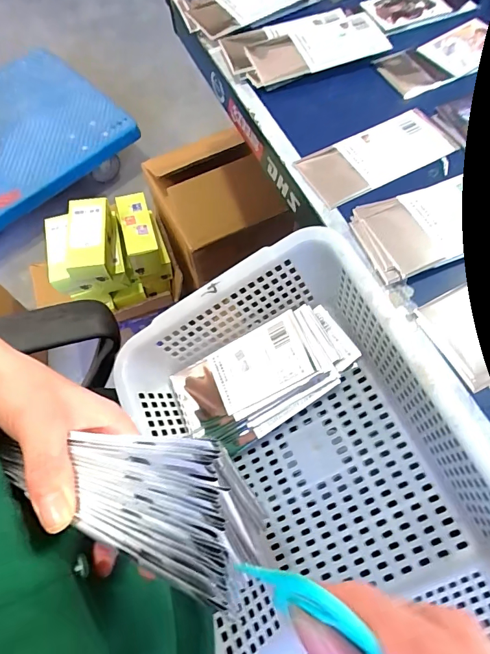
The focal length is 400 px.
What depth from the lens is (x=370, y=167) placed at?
0.406 meters

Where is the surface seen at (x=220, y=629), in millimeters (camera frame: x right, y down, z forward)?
(-20, 243, 325)

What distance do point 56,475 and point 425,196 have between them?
14.54 inches

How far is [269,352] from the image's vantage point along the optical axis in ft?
1.364

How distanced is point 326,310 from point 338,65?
282 mm

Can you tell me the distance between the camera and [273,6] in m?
0.523

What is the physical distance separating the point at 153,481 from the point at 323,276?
0.959 ft

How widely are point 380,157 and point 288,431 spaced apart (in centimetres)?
29.9

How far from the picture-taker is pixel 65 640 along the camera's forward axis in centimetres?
18.3

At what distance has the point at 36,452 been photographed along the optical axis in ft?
0.674

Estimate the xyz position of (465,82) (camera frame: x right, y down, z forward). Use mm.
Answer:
(246, -274, 452)

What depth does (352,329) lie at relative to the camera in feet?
1.372

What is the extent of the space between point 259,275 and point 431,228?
0.520 feet

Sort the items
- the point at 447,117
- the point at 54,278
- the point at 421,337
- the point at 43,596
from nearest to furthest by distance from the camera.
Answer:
1. the point at 43,596
2. the point at 421,337
3. the point at 447,117
4. the point at 54,278

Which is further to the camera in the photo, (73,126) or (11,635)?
(73,126)

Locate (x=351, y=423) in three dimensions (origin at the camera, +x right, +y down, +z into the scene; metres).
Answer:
(0.109, 0.099, 0.412)

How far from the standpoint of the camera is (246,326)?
44.6 cm

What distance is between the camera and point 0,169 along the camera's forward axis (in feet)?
4.198

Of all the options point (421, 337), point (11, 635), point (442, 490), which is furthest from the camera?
point (442, 490)

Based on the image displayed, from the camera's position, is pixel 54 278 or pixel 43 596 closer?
pixel 43 596

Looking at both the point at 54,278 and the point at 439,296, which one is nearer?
the point at 439,296

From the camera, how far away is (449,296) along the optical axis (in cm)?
33.3

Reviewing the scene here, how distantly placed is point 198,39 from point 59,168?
3.149 ft
